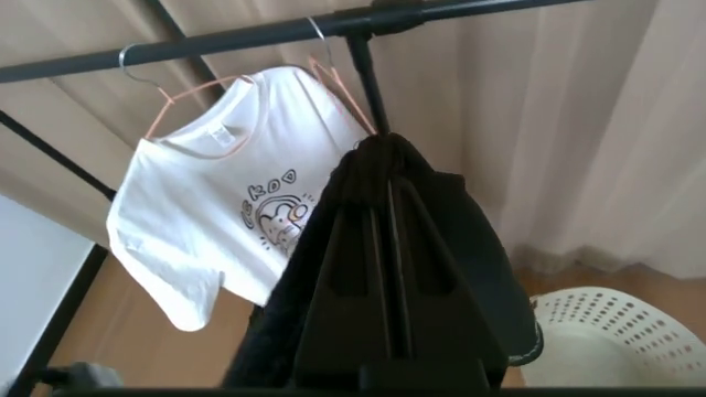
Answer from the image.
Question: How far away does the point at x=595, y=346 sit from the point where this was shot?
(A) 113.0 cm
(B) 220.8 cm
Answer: A

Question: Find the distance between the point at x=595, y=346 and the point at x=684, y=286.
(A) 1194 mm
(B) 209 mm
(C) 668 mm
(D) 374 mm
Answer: D

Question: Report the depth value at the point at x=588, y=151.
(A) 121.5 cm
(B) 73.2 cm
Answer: B

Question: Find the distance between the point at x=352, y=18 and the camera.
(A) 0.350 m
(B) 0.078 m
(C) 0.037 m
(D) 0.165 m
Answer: A

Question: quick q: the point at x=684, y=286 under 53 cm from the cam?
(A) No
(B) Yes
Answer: A

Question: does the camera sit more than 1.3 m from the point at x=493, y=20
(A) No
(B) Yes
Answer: A

